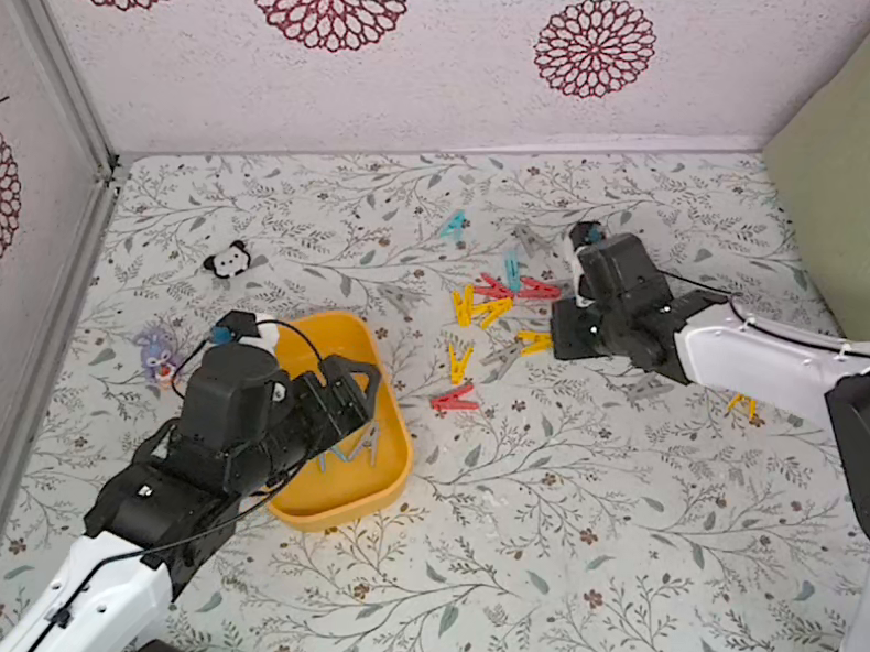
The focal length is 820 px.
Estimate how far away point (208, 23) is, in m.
1.107
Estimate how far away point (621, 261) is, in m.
0.764
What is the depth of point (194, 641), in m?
0.815
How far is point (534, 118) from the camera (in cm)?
124.2
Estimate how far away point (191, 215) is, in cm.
117.8
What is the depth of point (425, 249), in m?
1.134
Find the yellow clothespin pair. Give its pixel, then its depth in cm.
(468, 310), 105.1 cm
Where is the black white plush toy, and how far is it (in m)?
(227, 263), 1.089 m
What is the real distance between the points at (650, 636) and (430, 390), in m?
0.355
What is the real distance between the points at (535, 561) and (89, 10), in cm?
88.5
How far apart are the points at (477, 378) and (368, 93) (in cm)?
45.6
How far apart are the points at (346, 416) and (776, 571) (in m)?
0.495
